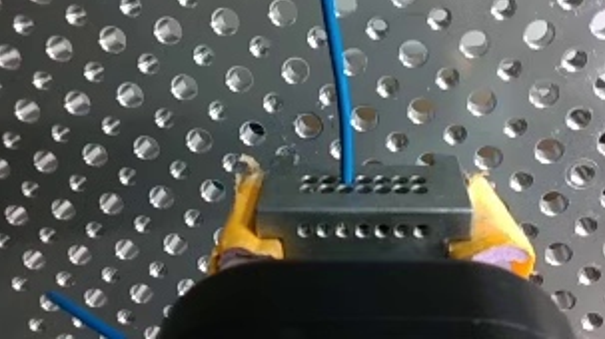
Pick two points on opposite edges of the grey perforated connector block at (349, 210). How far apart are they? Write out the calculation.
True size ≈ 4.0 cm
Endpoints: (258, 214), (469, 206)
Apparent size = sqrt((469 - 258)^2 + (214 - 206)^2) = 211 px
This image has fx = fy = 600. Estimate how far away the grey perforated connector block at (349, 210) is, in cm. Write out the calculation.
Distance = focal length * true size / apparent size = 600 * 4.0 / 211 = 11.4 cm
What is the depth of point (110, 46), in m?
0.207
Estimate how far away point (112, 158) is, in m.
0.221
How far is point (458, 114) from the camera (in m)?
0.203
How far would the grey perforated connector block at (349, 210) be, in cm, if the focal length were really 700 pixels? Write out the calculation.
Distance = focal length * true size / apparent size = 700 * 4.0 / 211 = 13.3 cm
